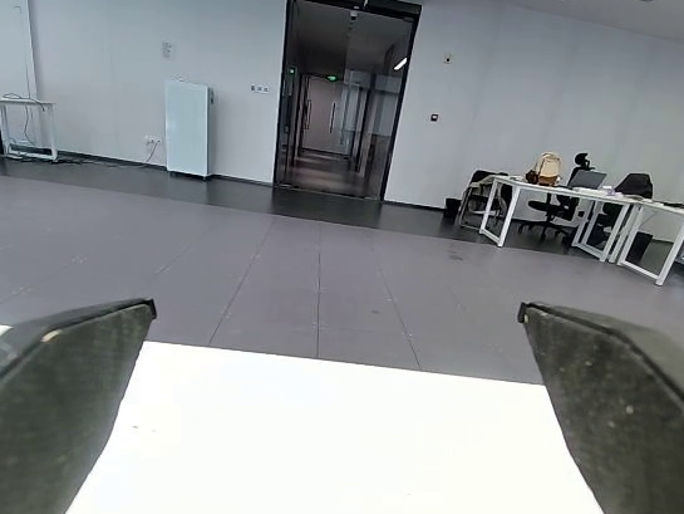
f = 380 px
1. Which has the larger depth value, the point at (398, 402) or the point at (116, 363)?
the point at (398, 402)
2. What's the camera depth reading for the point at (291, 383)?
14.8in
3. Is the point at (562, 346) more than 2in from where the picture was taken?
yes
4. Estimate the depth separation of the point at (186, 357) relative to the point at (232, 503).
5.6in
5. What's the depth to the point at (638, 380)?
2.5in
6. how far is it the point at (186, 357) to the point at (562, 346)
15.0in
